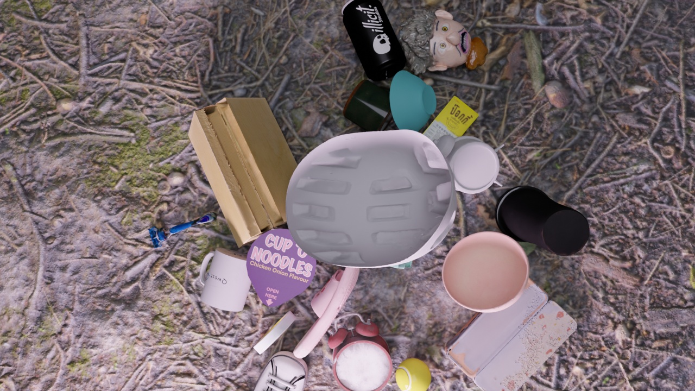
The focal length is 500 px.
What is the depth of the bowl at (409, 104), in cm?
91.1
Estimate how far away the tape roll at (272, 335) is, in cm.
92.9
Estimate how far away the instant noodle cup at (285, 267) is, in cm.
91.8
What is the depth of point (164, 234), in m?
0.977
